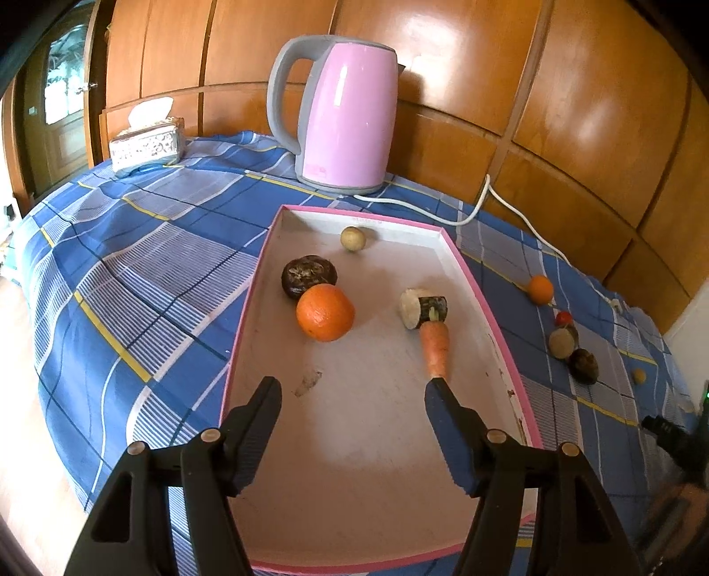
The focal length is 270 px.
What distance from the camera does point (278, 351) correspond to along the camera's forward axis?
0.182m

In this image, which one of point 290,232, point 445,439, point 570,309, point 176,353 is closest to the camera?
point 445,439

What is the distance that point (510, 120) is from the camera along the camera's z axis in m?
0.355

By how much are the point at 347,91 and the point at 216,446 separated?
388 mm

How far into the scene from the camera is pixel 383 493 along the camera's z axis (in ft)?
0.421

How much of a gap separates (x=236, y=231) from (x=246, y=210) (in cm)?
5.2

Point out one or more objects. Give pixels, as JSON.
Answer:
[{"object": "glazed wooden door", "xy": [57, 97]}]

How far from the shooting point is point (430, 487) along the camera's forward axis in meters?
0.133

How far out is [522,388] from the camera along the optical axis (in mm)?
162

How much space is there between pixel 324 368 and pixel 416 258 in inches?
6.82

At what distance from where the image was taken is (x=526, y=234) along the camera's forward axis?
1.438ft

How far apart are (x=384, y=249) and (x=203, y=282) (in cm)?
19.0

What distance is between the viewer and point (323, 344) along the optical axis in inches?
7.62

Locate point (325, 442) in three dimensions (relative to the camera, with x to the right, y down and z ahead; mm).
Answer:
(-16, 78, 145)

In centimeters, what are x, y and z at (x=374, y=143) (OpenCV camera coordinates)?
(3.2, -23.6, 33.7)

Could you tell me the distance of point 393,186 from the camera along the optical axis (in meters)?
0.442

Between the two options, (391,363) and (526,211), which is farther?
(526,211)
